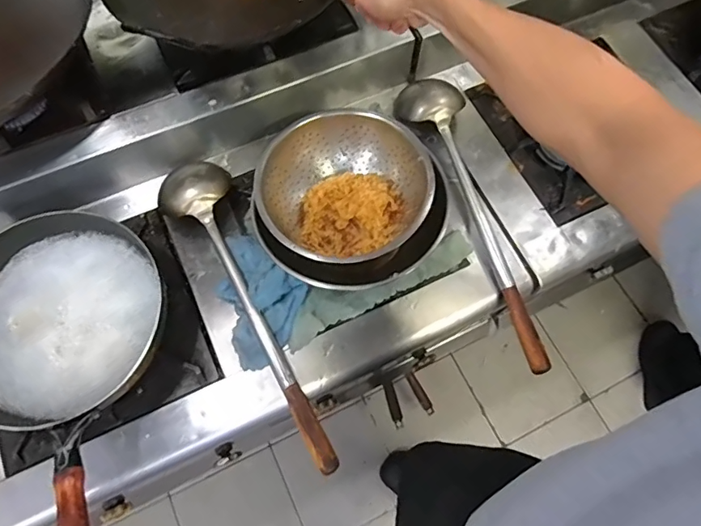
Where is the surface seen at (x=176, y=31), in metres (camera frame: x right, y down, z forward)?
(-0.244, -0.324, 0.681)

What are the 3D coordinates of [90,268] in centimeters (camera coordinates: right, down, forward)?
(-36.8, 0.7, 68.5)

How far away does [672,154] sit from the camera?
32.8 cm

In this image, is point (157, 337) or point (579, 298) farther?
point (579, 298)

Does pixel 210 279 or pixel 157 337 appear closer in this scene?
pixel 157 337

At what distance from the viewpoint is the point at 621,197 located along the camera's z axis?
1.202 ft

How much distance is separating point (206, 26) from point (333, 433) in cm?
114.5

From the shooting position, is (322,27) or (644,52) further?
(644,52)

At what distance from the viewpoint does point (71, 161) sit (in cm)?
70.3

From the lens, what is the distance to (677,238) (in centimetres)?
28.4

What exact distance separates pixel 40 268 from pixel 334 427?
99.1 centimetres

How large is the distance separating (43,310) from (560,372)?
1389 mm

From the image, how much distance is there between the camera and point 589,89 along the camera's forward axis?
0.376 m

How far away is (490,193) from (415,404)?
2.600ft

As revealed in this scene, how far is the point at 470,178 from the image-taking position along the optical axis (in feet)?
2.622

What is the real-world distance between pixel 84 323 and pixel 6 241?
0.166 metres

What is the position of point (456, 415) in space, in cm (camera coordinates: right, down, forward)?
(31.0, 44.8, 142.4)

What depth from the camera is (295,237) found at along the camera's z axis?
712 mm

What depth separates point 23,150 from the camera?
0.699m

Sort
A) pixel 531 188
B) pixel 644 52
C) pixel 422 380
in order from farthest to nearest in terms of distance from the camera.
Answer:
pixel 422 380 → pixel 644 52 → pixel 531 188

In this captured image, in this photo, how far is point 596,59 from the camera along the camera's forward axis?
0.372m

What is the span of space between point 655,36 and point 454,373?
982 millimetres

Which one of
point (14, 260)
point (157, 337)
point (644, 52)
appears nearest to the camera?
point (157, 337)
